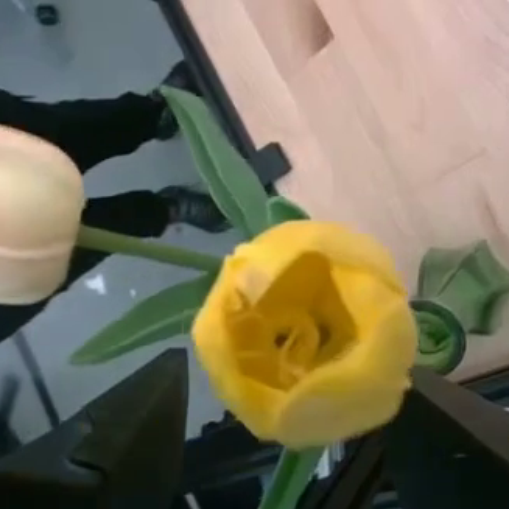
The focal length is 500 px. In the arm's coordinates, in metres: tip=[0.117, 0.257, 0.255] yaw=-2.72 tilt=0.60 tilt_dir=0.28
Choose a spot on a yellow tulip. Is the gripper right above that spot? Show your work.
Yellow tulip: at (304, 333)
Going straight down, the gripper lands at: (487, 214)
Error right in the image ≈ 0.019 m, after correcting for the viewing angle (in raw pixels, the point is left of the landing spot)
Error up in the image ≈ 0.022 m, after correcting for the viewing angle (in raw pixels, the point is below the landing spot)
Image right, in the arm's axes = (cos(yaw), sin(yaw)) = (cos(-2.72), sin(-2.72)) = (-0.912, -0.409)
Image up, in the arm's axes = (-sin(yaw), cos(yaw)) = (0.409, -0.912)
Move = error right · image right + error up · image up = 0.019 · (-0.912, -0.409) + 0.022 · (0.409, -0.912) = (-0.008, -0.028) m
Goal = tip + move = (0.117, 0.257) + (-0.008, -0.028) = (0.109, 0.229) m
Distance to move = √((-0.008)² + (-0.028)²) = 0.029 m
Lined up (within 0.02 m)? 0.029 ≥ 0.02, so no
